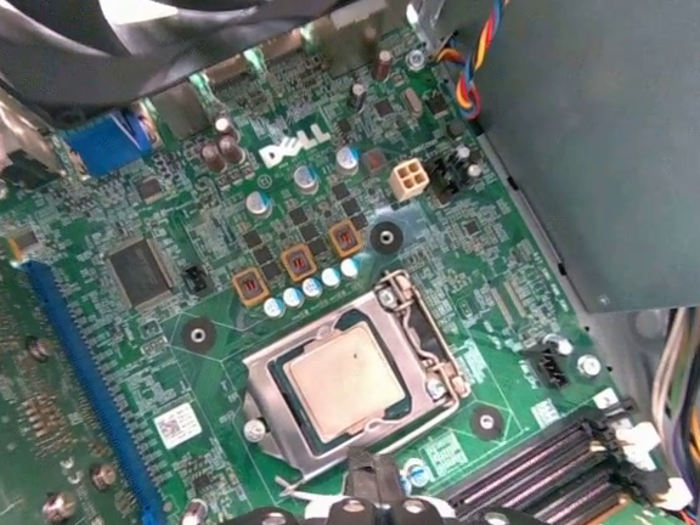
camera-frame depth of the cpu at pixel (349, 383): 16.2 centimetres
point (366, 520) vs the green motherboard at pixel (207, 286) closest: point (366, 520)
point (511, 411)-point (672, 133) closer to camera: point (672, 133)
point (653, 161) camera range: 12.7 centimetres
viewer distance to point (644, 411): 18.3 centimetres
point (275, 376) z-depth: 16.3 centimetres
